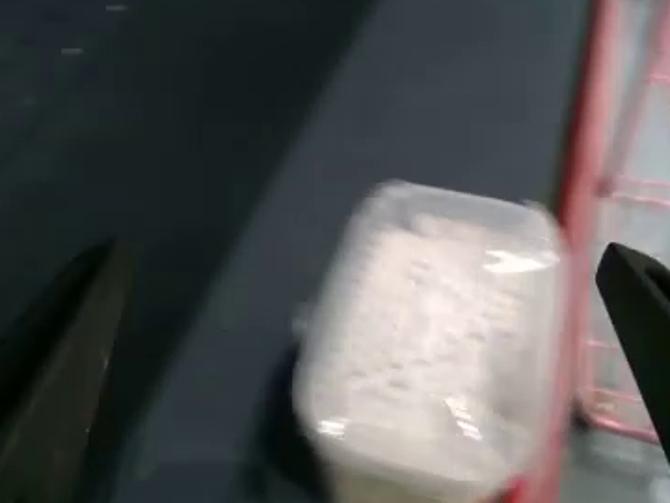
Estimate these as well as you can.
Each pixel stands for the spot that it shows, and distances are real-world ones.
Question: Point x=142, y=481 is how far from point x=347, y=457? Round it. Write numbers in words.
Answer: Eleven centimetres

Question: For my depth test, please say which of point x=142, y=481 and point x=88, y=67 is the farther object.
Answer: Point x=88, y=67

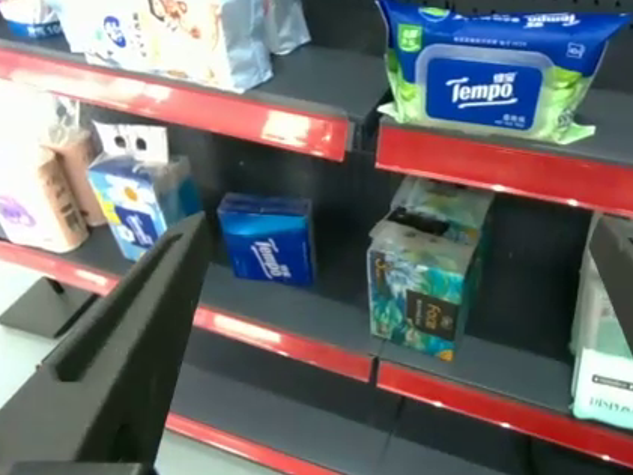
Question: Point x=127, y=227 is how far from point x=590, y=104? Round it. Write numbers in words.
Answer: Eighty-one centimetres

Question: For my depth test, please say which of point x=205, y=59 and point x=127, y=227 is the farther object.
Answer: Point x=127, y=227

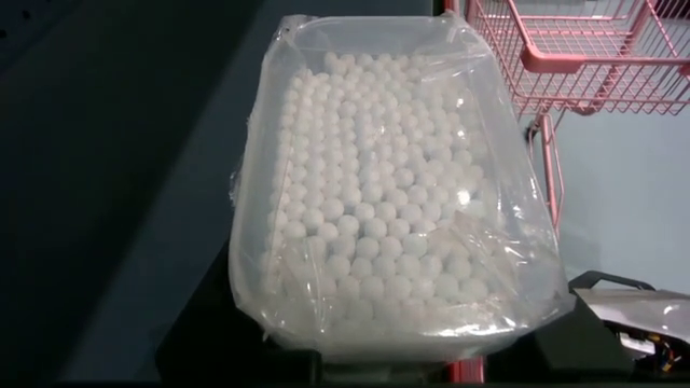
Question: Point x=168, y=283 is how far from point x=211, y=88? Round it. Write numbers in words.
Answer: Thirteen centimetres

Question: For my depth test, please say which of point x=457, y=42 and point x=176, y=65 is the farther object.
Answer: Point x=176, y=65

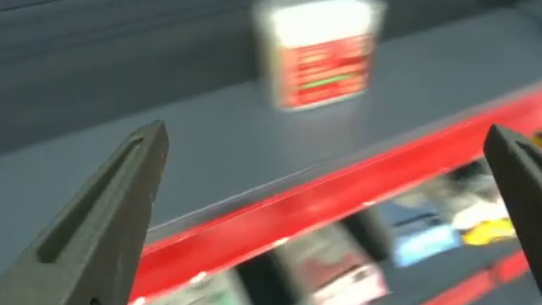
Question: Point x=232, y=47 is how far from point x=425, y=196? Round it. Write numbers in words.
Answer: Forty-nine centimetres

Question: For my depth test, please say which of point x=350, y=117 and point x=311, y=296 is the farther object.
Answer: Point x=311, y=296

